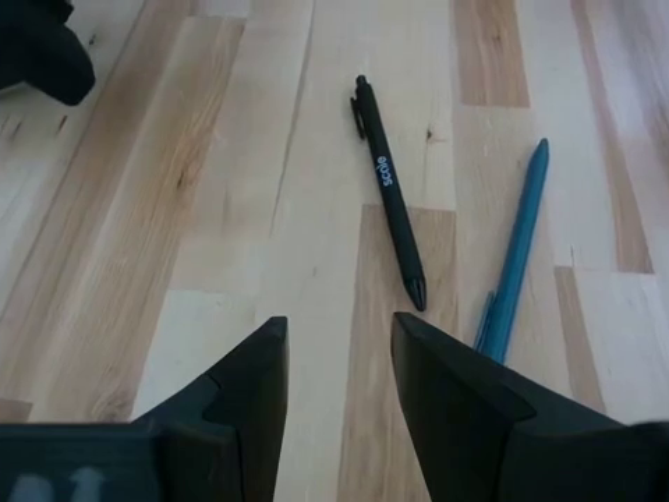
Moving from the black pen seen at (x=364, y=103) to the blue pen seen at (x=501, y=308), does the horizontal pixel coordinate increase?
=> yes
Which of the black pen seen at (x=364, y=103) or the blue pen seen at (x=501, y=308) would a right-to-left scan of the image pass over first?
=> the blue pen
